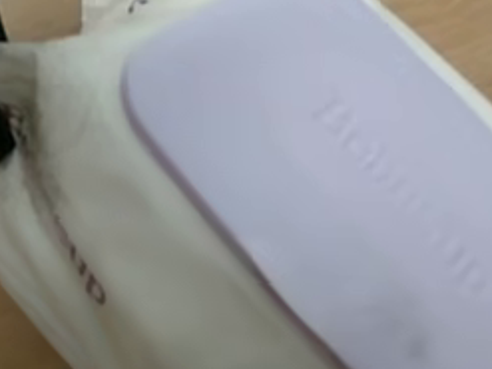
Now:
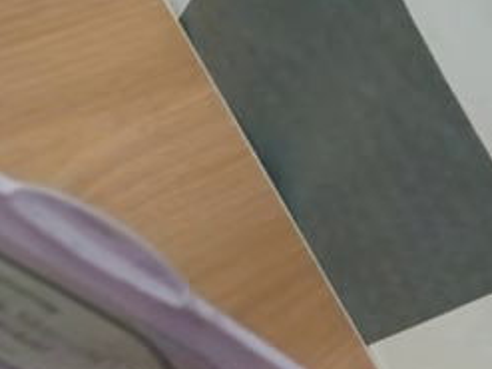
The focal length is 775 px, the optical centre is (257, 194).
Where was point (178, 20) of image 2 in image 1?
out of view
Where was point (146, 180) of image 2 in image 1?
out of view
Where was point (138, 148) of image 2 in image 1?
out of view
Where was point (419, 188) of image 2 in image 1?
out of view
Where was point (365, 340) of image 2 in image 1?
out of view
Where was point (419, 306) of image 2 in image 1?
out of view
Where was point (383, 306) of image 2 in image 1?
out of view
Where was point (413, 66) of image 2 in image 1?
out of view
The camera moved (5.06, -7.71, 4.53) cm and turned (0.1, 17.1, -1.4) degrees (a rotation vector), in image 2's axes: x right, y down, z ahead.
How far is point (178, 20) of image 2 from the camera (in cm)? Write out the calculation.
Match in image 1: out of view, so can't triangulate
Depth by eye ≈ 31.8 cm
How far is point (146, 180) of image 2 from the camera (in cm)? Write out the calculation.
Match in image 1: out of view, so can't triangulate
Depth by eye ≈ 28.0 cm
